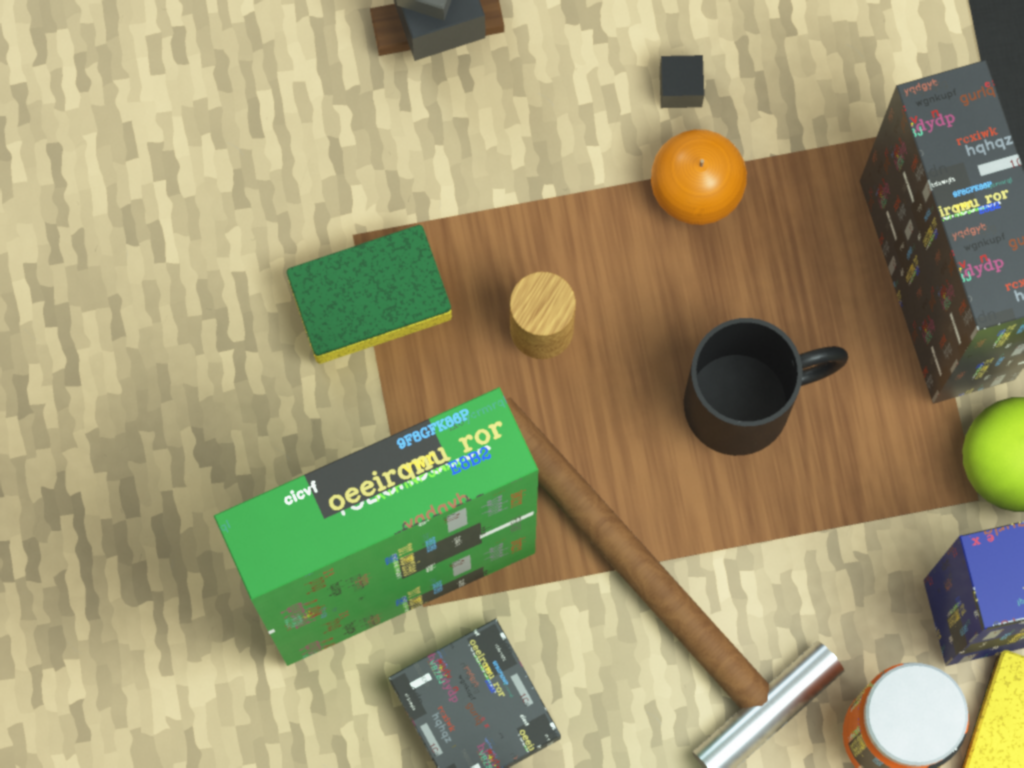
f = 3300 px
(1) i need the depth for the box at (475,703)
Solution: 2.14 m.
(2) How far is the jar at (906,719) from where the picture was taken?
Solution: 2.04 m.
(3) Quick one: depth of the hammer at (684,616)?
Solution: 2.15 m.
